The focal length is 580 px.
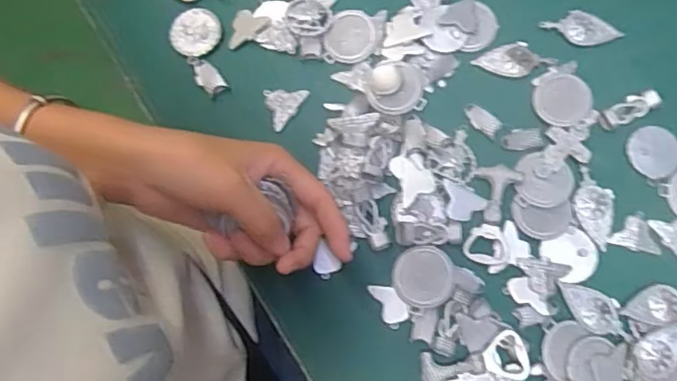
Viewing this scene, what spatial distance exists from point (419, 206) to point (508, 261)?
7.1 cm

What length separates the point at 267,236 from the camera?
1.083 ft

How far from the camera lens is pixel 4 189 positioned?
0.806ft

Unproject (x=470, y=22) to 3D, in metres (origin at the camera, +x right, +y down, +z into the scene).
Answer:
(0.097, -0.123, 0.413)

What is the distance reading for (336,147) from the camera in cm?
40.8

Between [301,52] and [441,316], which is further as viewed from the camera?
[301,52]

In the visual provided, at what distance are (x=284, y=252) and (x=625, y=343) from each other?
0.744ft

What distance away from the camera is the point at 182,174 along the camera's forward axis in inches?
12.70

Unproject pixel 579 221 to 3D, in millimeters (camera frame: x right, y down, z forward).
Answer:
(165, 21, 384)

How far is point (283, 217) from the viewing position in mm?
348

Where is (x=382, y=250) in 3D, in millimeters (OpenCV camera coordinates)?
(30, 40, 394)

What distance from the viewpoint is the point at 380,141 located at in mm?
403

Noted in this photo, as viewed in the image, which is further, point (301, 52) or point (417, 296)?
point (301, 52)

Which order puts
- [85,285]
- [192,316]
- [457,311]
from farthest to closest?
[192,316] → [457,311] → [85,285]

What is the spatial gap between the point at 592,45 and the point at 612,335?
206mm

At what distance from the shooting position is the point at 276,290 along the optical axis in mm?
396

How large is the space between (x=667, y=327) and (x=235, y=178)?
28.4cm

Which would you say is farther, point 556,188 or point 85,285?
point 556,188

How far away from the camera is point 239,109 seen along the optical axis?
42.8 centimetres

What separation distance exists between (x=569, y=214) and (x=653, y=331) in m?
0.090

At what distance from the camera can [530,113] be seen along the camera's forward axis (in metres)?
0.400

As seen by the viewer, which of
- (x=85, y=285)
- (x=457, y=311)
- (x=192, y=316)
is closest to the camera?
(x=85, y=285)

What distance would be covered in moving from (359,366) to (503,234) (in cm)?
12.9
